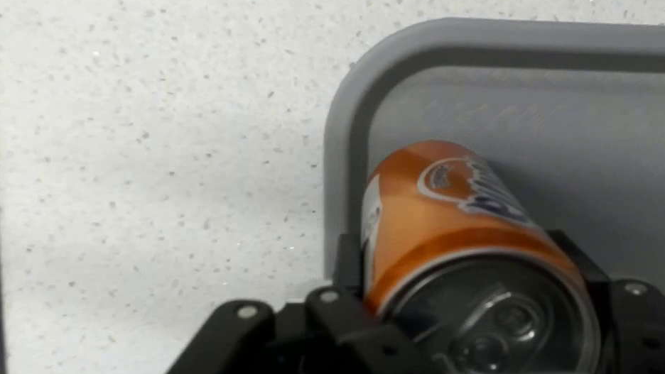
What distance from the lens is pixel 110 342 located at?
292 mm

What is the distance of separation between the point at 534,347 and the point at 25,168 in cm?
24.8

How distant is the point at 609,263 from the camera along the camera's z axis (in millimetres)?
261

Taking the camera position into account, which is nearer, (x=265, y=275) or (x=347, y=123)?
(x=347, y=123)

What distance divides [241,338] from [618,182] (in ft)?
0.703

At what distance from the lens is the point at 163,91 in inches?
9.77

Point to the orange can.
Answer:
[443, 198]

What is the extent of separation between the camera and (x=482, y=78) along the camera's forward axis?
0.236 m

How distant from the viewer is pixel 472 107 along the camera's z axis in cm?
24.1

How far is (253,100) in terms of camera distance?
0.247 meters

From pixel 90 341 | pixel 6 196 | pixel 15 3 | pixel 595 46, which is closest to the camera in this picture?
pixel 595 46

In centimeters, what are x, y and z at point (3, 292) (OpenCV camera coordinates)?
(-17.6, 5.7, 28.6)

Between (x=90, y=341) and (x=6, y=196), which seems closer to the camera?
(x=6, y=196)

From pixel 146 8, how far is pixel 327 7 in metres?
0.080

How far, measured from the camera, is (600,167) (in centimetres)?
24.6

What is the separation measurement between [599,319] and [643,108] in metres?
0.151

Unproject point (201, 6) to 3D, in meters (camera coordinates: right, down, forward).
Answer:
(-0.058, -0.080, 0.236)

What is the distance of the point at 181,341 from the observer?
0.290 meters
